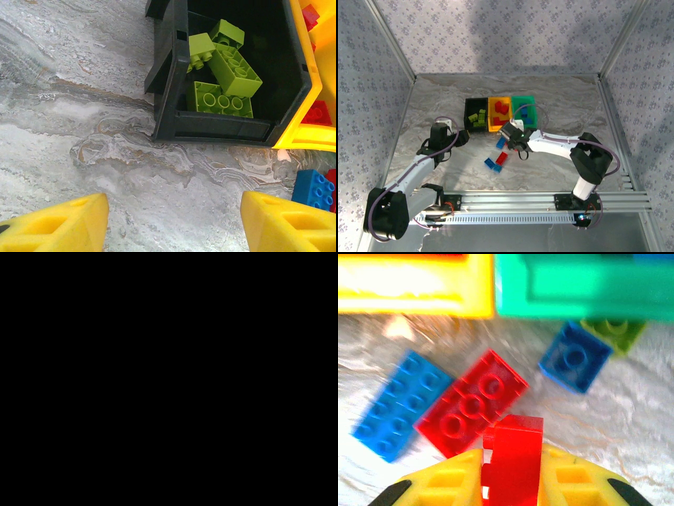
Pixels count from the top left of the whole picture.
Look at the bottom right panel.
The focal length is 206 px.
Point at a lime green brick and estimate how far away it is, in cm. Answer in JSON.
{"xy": [613, 333], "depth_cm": 11.9}
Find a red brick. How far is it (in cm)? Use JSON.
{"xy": [472, 400], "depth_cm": 12.2}
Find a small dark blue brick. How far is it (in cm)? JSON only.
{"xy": [575, 357], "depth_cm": 12.2}
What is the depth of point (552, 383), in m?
0.140
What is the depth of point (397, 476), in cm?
14.0
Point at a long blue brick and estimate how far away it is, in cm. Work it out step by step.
Location: (401, 404)
Edges: (373, 450), (433, 364)
Apparent size = √((433 - 373)² + (450 - 364)²) = 105 px
Actual size ≈ 6.3 cm
Distance from the camera = focal length · actual size / apparent size = 206 · 6.3 / 105 = 12.4 cm
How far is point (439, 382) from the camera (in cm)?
12.2
